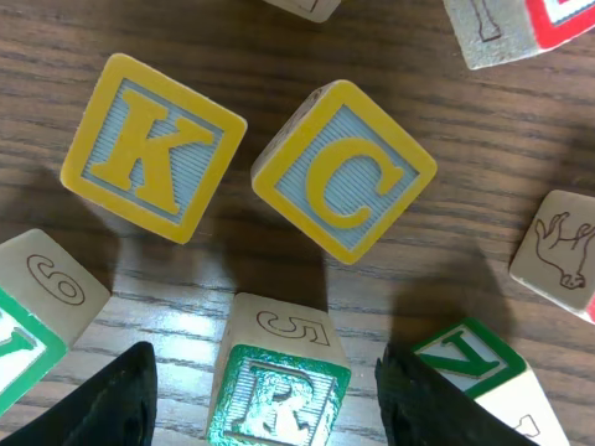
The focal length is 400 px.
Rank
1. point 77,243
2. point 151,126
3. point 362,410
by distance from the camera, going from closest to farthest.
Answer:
1. point 151,126
2. point 77,243
3. point 362,410

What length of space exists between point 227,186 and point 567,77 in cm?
10.0

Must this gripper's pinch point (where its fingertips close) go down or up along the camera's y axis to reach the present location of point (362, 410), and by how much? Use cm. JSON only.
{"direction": "down", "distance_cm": 2.9}

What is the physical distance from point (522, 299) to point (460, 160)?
0.051 meters

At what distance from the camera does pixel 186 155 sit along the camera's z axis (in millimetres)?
81

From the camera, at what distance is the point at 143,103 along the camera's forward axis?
0.077m

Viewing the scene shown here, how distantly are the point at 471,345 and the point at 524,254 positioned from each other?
32 millimetres

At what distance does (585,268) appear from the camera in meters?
0.105

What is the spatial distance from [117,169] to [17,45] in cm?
5.4

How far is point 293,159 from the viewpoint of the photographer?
0.084m

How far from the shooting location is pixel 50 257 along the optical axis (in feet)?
0.340

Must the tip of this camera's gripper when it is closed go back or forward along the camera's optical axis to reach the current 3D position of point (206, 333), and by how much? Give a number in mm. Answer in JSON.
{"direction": "forward", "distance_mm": 28}

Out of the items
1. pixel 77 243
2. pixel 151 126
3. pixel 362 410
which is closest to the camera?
pixel 151 126

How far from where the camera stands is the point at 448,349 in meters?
0.122

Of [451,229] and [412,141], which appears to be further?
[451,229]

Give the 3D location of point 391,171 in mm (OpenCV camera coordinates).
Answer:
(19, -11, 87)

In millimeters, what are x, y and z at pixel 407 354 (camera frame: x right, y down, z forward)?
(23, 28, 87)

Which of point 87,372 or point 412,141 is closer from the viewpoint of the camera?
point 412,141

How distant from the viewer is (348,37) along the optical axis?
10.8 centimetres

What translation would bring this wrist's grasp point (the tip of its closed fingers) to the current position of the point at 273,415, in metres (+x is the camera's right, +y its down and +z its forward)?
(0.003, 0.013, 0.003)

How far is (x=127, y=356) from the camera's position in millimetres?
81

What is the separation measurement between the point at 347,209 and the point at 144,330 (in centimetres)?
7.5

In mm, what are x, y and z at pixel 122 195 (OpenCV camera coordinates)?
(-36, -6, 81)

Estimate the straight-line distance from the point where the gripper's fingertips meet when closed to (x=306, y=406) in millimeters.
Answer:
16

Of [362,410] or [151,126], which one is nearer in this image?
[151,126]

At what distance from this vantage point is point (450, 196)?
12.2cm
